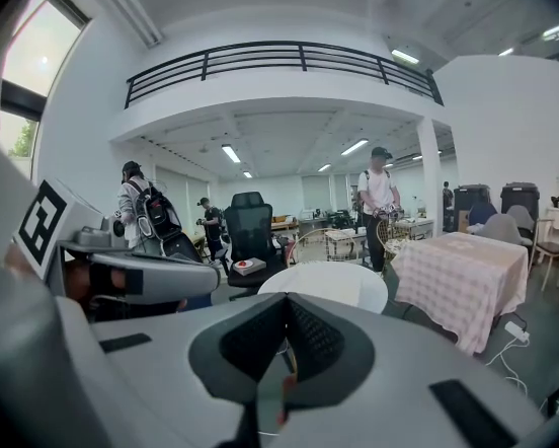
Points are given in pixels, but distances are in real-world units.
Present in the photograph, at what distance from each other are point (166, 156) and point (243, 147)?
1.988m

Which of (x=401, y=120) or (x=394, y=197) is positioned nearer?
(x=394, y=197)

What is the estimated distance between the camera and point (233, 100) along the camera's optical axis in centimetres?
158.2

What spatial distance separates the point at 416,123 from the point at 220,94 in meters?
3.334

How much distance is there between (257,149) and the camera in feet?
13.431

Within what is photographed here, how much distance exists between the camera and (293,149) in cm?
430.1

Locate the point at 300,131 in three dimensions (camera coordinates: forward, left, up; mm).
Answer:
(3149, -452, 2123)

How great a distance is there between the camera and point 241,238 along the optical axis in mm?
1611

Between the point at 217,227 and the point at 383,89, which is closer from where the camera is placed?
the point at 383,89

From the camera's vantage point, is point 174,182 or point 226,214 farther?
point 174,182

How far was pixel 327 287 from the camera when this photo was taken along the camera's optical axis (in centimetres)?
43.1

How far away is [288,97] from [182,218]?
171.20 inches

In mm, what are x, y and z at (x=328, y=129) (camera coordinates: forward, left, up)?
(2841, -1025, 2026)

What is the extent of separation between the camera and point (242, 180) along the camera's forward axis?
5.357 metres

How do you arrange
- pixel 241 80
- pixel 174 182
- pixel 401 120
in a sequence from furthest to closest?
1. pixel 174 182
2. pixel 401 120
3. pixel 241 80

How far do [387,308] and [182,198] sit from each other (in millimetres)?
5402

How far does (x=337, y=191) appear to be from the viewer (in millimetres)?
5350

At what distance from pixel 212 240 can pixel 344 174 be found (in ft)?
16.110

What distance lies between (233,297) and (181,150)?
3.770 metres

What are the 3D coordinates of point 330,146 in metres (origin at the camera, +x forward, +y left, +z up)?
(4.120, -1.509, 2.327)

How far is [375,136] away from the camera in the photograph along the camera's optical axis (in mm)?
3315

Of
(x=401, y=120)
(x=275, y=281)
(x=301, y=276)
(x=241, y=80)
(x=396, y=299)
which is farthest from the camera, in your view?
(x=401, y=120)

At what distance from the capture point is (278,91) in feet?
5.179
